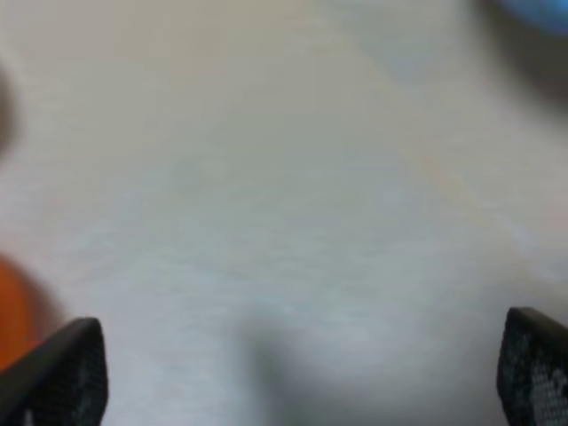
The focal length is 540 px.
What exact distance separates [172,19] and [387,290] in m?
0.119

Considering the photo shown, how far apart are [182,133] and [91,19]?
47 mm

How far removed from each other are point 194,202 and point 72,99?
55mm

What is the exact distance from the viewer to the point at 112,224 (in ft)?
0.659

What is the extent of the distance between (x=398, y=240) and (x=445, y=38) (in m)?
0.068

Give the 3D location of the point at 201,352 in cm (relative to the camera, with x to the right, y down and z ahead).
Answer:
(-3.3, 5.4, 21.1)

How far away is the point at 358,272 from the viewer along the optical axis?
195 millimetres

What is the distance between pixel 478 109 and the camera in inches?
6.90

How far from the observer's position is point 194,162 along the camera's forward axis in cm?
19.1

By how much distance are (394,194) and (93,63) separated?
0.368ft

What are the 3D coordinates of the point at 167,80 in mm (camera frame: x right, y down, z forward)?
(-40, -45, 184)

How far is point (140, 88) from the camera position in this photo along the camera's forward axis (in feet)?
0.610

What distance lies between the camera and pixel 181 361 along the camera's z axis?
21.3cm

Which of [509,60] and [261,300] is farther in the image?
[261,300]

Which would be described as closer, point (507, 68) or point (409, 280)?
point (507, 68)

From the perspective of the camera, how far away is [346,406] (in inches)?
8.25

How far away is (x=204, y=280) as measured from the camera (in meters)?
0.203

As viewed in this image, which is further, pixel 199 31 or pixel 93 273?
pixel 93 273

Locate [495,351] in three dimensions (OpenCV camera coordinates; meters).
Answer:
(0.076, 0.050, 0.197)

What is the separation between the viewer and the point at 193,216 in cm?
19.6

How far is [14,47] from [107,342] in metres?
0.113
